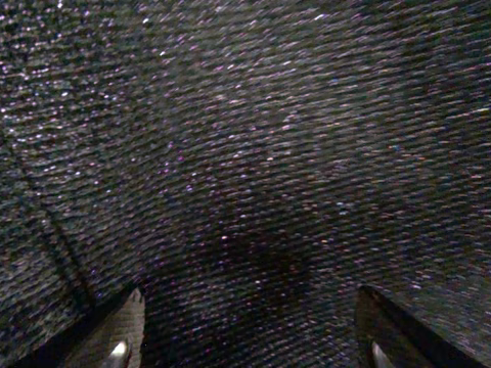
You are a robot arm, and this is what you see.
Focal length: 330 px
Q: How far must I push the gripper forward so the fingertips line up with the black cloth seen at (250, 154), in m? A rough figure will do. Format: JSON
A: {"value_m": 0.04}
